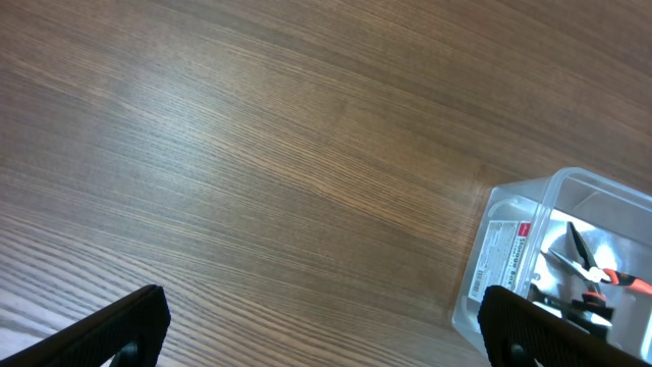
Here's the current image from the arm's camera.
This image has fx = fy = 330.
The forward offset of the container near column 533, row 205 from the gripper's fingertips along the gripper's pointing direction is 17 cm.
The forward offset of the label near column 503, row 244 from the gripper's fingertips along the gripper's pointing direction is 18 cm.
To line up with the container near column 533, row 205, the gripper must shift right.
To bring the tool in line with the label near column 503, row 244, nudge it right.
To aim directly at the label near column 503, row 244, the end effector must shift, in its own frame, down.
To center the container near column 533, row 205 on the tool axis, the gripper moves 17 cm right and 7 cm down.
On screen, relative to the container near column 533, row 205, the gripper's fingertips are lower.
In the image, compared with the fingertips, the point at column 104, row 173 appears higher.
